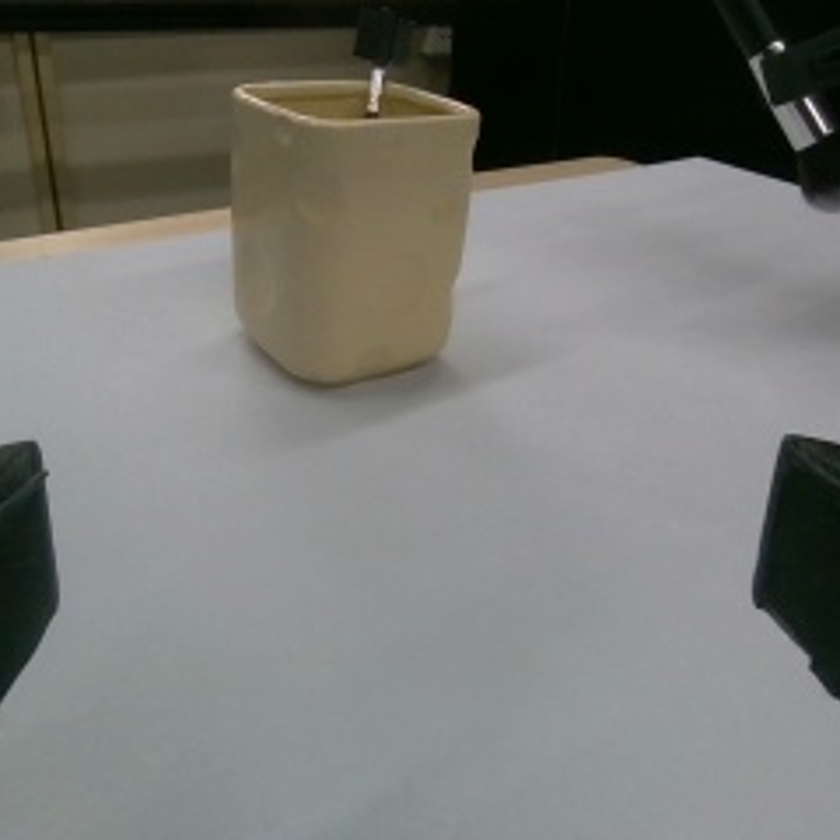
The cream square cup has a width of 9.6 cm.
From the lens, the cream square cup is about 27.1 cm away.
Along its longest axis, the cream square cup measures 13.4 cm.
